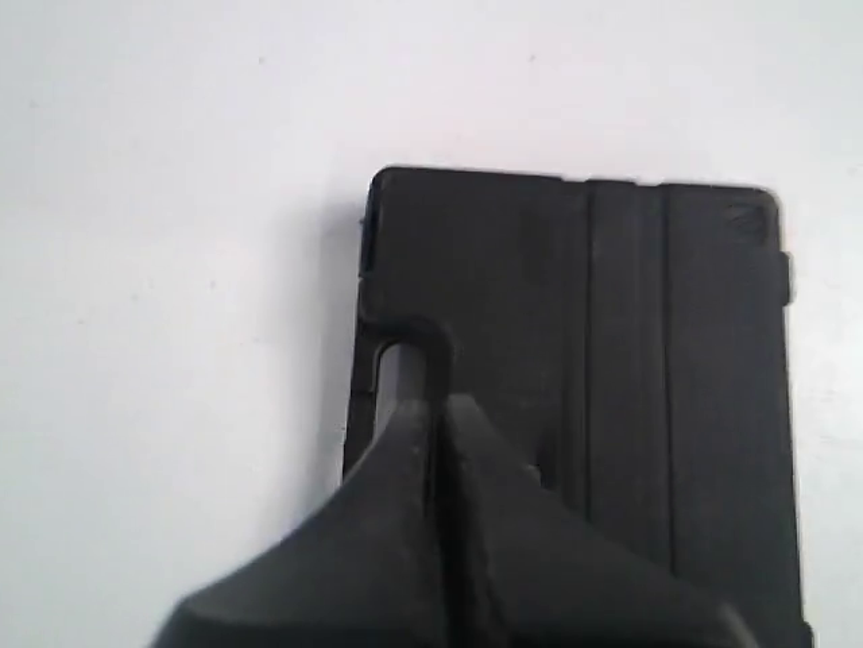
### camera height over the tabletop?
It's 37.2 cm up.

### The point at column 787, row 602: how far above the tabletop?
Its height is 5.8 cm.

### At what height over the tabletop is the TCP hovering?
The drop is 24.9 cm.

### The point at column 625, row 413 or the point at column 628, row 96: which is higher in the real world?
The point at column 625, row 413 is higher.

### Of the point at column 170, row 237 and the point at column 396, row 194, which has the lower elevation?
The point at column 170, row 237 is lower.

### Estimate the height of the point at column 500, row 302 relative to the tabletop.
It's 6.0 cm up.

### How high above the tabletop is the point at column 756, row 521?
Its height is 6.0 cm.

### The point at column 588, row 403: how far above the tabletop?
It's 6.2 cm up.

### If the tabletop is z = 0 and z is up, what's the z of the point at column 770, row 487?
Its height is 5.8 cm.

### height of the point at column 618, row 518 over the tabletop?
Its height is 6.4 cm.

